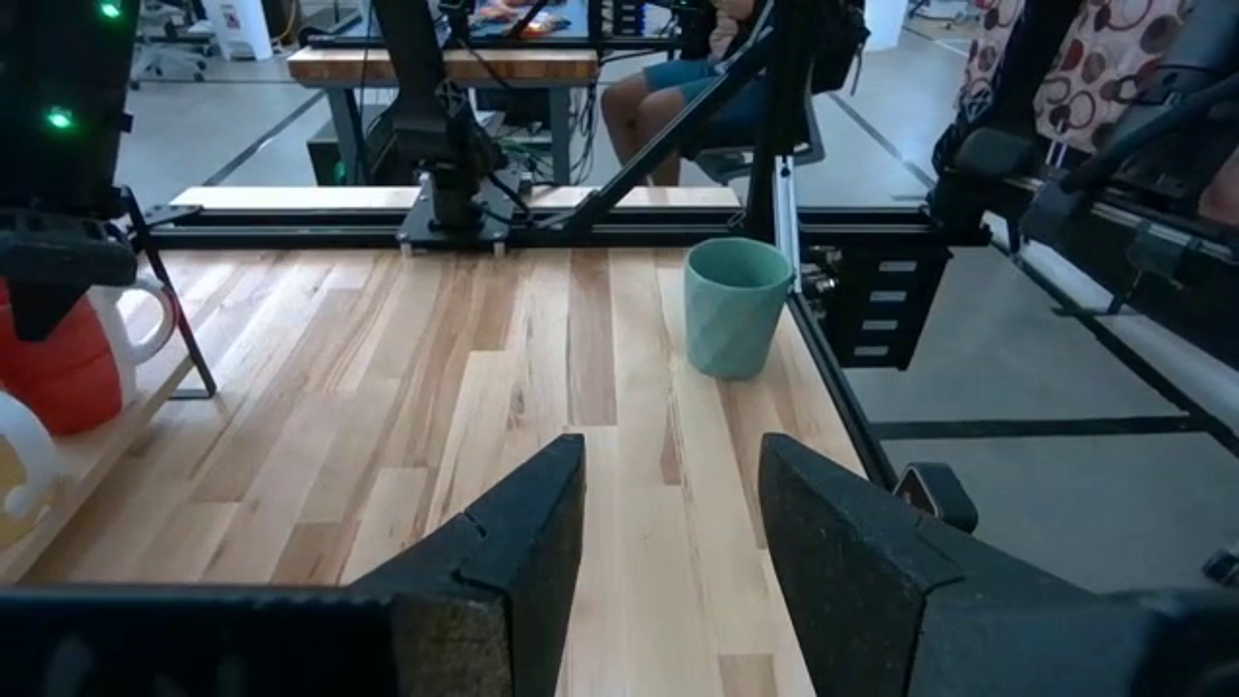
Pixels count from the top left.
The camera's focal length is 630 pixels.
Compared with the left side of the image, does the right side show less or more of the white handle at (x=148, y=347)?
less
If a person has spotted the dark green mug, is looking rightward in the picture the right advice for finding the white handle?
no
